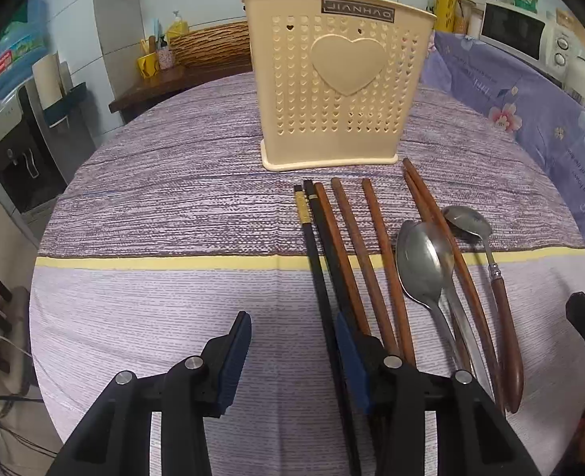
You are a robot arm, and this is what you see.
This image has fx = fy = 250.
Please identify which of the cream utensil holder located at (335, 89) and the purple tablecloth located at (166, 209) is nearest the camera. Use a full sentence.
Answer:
Comparing the cream utensil holder located at (335, 89) with the purple tablecloth located at (166, 209), the nearer to the camera is the cream utensil holder.
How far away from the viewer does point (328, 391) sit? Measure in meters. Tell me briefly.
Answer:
The distance between the lens and point (328, 391) is 0.104 m.
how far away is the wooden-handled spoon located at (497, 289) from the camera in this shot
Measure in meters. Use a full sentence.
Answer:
The wooden-handled spoon located at (497, 289) sits 0.121 m from the camera.
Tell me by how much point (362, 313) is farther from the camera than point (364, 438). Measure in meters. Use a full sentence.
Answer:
The depth gap between point (364, 438) and the farther point (362, 313) is 0.040 m.
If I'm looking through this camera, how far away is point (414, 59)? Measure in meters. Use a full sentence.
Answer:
Relative to the camera, point (414, 59) sits at a depth of 0.135 m.
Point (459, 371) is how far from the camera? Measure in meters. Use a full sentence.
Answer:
The estimated depth of point (459, 371) from the camera is 0.062 m.
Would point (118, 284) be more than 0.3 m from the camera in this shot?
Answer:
no
